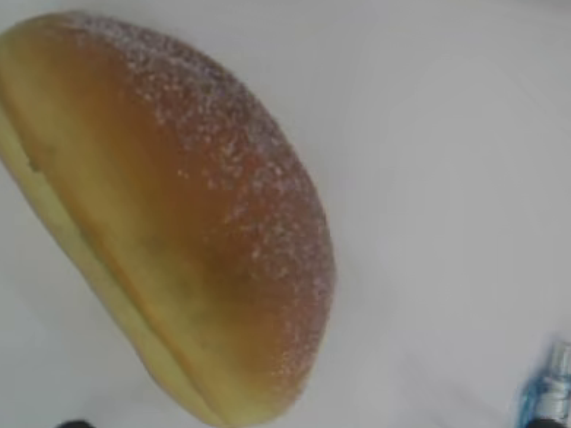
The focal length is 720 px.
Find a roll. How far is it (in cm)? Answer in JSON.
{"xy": [164, 178], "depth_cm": 15.3}
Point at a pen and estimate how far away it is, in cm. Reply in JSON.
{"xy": [549, 393], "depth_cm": 25.0}
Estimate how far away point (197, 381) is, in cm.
17.4
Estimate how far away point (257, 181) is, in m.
0.158
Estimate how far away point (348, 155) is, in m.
0.224
